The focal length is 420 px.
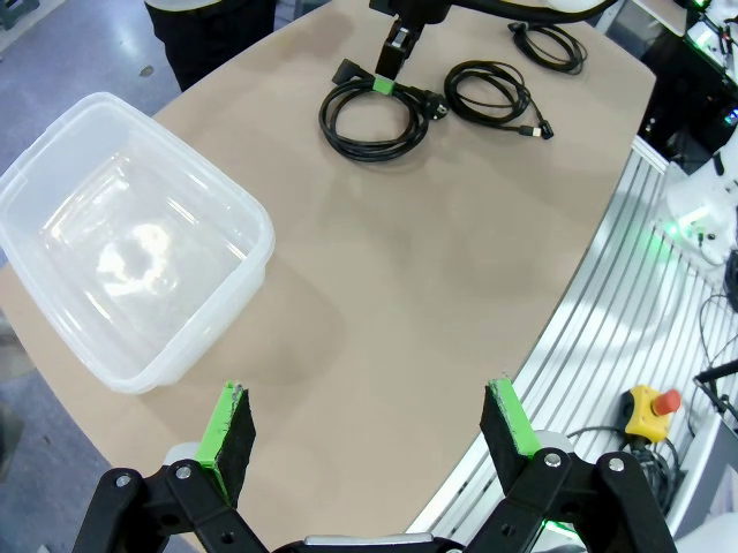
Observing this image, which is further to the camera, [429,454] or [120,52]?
[120,52]

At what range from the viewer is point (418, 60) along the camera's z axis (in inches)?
24.07

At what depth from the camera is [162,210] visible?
465 mm

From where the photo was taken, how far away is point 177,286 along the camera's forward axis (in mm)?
437

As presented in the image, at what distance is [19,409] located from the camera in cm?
111.1

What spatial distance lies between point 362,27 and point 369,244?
427mm

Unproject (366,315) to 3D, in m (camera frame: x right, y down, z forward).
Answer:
(-0.002, 0.034, 0.453)

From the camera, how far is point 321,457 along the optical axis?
0.39 m

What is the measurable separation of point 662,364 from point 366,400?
1.925 ft

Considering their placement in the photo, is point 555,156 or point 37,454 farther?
point 37,454

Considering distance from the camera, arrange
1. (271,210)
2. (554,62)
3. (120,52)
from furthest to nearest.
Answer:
(120,52) > (554,62) > (271,210)

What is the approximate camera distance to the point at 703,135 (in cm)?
192.3

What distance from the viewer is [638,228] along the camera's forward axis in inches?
28.65

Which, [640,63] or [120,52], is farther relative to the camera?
[120,52]

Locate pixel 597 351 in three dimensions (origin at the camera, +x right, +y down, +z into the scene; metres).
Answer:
(0.386, 0.114, 0.624)

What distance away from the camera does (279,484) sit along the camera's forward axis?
38.0 centimetres

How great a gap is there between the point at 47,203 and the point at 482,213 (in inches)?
22.23

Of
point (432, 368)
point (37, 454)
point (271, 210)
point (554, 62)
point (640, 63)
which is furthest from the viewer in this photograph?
point (37, 454)

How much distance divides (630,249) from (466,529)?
0.59m

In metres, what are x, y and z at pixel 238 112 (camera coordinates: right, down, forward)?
(-0.183, -0.242, 0.536)

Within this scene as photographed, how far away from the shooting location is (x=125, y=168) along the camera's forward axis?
1.569ft

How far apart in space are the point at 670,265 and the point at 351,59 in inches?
28.98

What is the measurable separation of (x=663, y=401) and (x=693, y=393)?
0.21m
